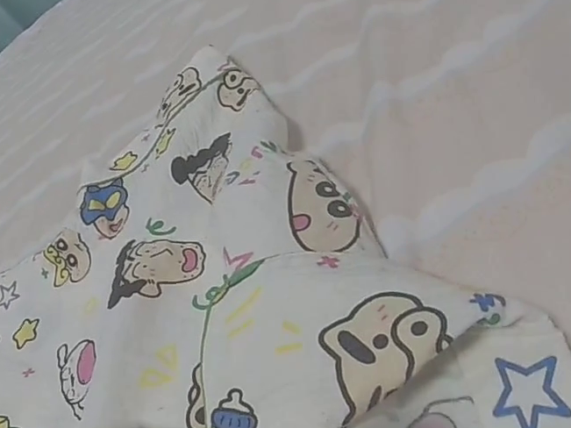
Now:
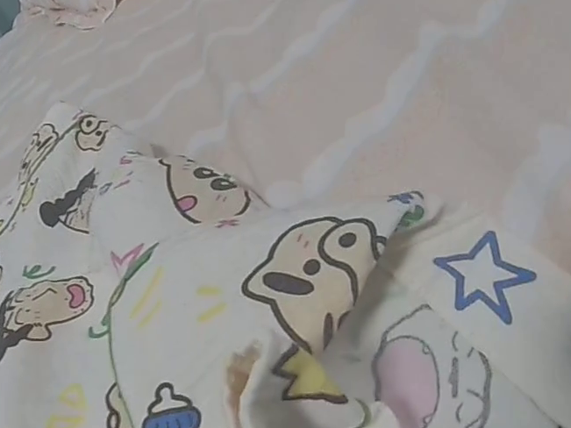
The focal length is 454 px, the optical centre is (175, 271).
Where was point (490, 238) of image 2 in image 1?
[551, 362]
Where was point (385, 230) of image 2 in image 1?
[455, 330]
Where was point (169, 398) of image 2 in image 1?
[237, 401]
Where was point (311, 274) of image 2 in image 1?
[378, 348]
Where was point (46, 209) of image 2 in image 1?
[177, 164]
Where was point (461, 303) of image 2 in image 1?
[499, 411]
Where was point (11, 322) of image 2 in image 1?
[129, 273]
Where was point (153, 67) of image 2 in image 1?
[308, 22]
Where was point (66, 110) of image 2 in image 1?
[213, 57]
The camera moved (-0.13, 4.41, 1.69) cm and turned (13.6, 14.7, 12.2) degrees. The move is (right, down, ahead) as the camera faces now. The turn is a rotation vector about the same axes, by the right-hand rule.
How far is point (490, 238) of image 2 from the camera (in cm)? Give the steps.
Match in image 1: (551, 362)
Lens distortion: too large to triangulate
Depth by eye ≈ 11.4 cm
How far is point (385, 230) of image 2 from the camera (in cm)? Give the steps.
Match in image 1: (455, 330)
Lens distortion: too large to triangulate
Depth by eye ≈ 11.5 cm
